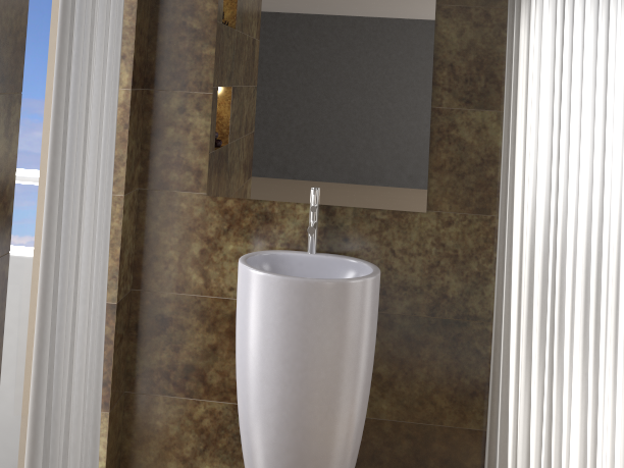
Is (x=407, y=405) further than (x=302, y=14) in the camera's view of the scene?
Yes

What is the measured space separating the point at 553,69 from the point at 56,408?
74.1 inches

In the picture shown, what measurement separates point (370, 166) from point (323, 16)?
0.55 meters

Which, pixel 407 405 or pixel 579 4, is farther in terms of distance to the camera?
pixel 407 405

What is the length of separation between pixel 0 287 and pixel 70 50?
22.6 inches

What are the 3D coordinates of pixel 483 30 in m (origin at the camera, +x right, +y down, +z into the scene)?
(0.60, -0.70, 3.04)

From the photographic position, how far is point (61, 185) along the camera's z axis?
2.14 m

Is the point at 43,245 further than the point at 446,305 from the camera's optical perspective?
No

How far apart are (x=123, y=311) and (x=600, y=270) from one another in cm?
161

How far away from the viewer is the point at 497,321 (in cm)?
315

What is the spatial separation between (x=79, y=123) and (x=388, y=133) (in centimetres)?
122

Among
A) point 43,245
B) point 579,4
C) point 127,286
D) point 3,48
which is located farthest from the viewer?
point 127,286

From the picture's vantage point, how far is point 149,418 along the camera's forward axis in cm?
332

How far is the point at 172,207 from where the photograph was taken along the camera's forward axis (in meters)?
3.19

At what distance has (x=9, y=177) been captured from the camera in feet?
6.36

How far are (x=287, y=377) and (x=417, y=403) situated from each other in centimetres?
63

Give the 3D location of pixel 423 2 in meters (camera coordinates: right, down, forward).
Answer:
(0.40, -0.79, 3.02)

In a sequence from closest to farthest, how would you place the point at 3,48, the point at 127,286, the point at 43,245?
the point at 3,48, the point at 43,245, the point at 127,286

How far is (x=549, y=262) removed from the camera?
3.12m

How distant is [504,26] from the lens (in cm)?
303

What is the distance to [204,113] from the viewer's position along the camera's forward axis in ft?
10.3

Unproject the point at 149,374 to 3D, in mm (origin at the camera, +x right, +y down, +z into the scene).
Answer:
(-579, 483, 3292)

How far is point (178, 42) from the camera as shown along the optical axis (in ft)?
10.1
